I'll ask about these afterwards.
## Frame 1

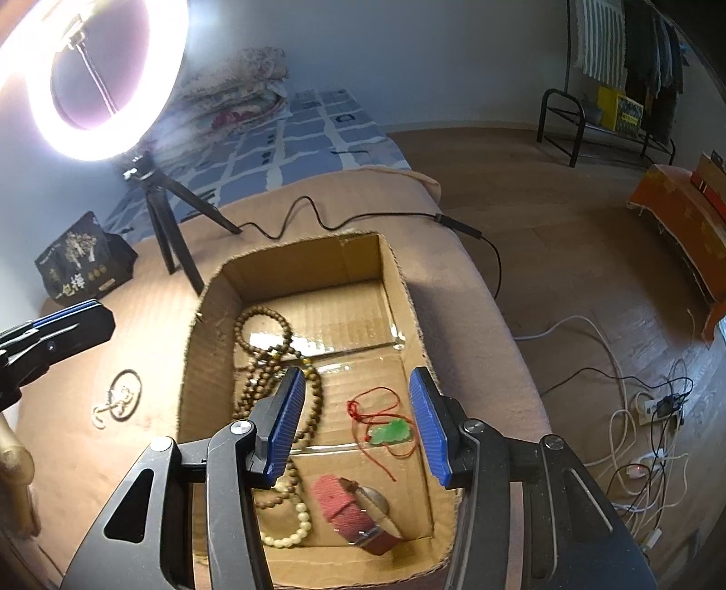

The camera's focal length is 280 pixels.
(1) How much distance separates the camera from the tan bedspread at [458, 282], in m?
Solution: 0.287 m
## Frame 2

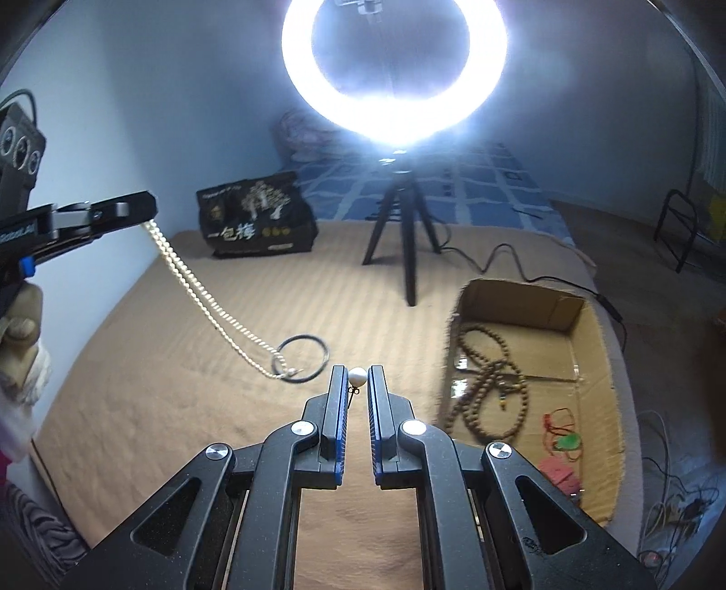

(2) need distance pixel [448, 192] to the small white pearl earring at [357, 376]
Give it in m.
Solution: 0.682 m
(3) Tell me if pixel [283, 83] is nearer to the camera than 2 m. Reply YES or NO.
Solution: YES
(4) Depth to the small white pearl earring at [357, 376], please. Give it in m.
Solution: 0.118 m
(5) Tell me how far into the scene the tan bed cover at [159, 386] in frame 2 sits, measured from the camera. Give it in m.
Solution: 0.318 m
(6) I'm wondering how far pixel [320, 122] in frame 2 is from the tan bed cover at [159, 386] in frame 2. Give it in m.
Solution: 1.047 m
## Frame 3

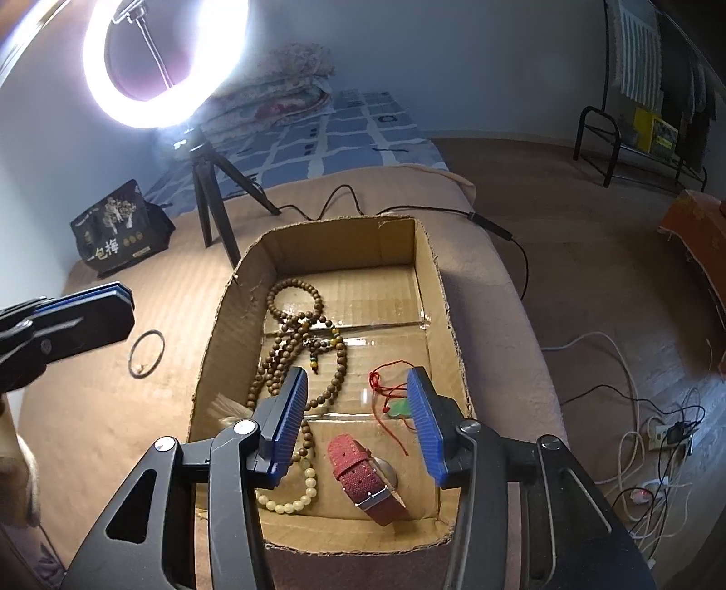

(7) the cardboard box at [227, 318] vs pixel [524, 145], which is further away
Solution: pixel [524, 145]
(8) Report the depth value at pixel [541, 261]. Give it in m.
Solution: 0.693 m
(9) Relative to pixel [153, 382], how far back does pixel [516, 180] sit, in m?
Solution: 0.733 m
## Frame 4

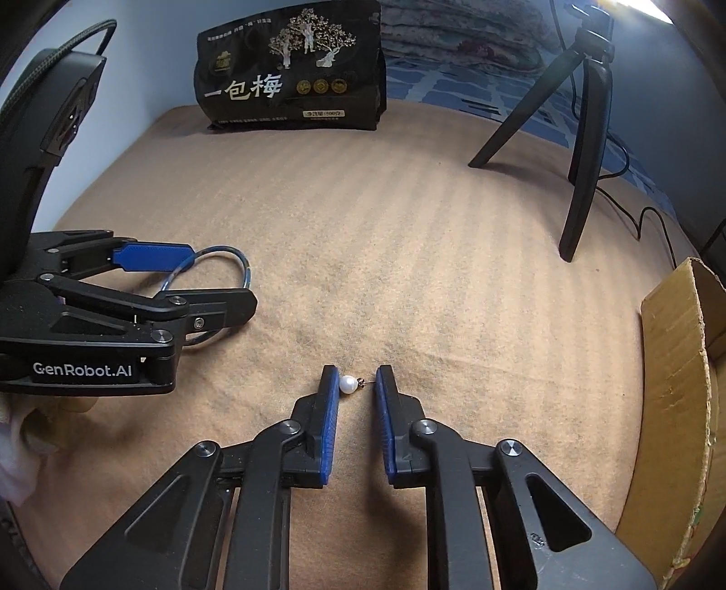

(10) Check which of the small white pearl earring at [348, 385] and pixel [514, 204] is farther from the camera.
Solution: pixel [514, 204]
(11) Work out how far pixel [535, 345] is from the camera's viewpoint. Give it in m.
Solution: 0.126 m
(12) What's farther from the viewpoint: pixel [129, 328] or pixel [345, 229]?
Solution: pixel [345, 229]
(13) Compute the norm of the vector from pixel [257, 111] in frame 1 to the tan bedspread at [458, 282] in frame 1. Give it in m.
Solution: 0.937 m
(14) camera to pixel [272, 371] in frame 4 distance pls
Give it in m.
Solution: 0.126 m
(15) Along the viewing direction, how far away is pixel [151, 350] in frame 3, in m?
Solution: 0.281 m
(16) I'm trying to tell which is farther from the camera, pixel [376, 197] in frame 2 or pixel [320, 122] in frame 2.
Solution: pixel [320, 122] in frame 2
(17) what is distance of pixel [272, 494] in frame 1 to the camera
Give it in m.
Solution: 0.169 m
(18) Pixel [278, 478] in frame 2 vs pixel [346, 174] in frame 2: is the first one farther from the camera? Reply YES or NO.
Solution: NO
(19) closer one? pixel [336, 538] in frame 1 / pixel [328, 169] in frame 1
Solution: pixel [336, 538] in frame 1
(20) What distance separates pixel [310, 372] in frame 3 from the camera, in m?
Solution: 0.232 m
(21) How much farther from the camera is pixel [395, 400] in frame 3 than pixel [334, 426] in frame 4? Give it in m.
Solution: 0.113 m
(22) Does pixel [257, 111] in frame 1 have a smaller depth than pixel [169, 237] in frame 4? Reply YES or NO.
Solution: NO
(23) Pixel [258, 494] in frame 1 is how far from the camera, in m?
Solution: 0.171 m
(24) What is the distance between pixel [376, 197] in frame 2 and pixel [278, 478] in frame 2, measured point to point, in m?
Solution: 0.715 m
